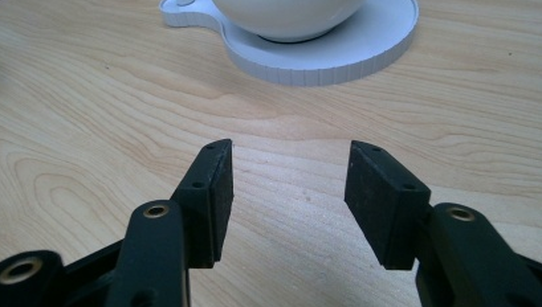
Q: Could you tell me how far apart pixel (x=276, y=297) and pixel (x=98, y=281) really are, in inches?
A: Somewhere around 3.5 in.
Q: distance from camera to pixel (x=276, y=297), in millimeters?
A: Around 132 mm.
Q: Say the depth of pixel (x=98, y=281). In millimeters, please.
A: Close to 63 mm.
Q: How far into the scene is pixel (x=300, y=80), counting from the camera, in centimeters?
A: Somewhere near 21.3 cm.
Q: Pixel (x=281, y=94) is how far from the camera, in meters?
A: The camera is 0.215 m from pixel (x=281, y=94).
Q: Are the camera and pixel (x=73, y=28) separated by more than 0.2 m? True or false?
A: true
